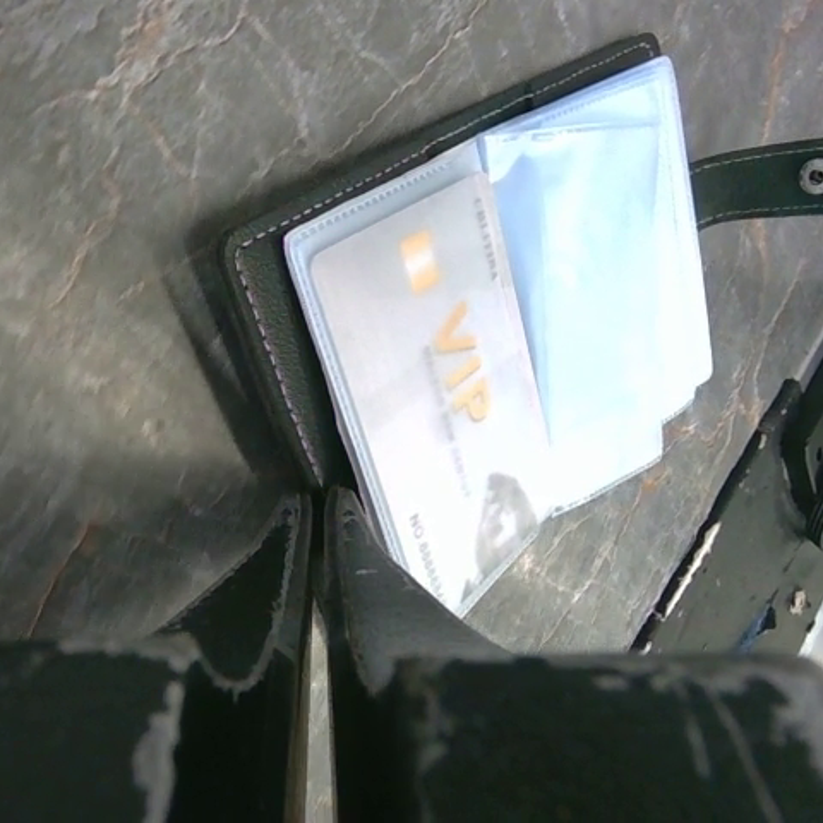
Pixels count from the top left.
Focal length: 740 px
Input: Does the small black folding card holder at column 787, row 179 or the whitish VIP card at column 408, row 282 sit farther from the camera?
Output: the small black folding card holder
